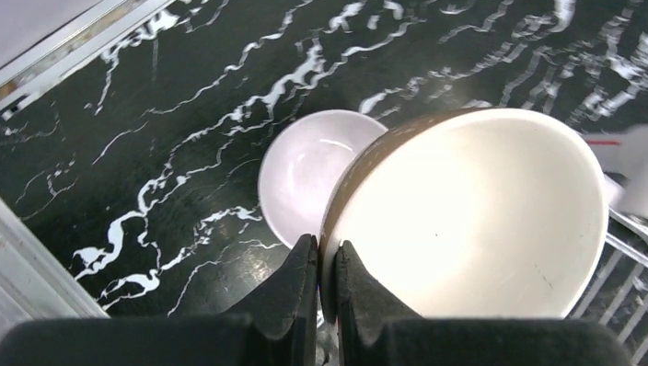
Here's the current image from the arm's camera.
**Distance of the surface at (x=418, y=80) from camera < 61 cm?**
yes

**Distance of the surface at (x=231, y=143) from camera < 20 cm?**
no

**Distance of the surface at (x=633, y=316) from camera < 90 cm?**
yes

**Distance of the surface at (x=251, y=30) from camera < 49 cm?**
yes

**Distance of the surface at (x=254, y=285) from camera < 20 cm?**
no

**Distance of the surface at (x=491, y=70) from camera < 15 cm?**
no

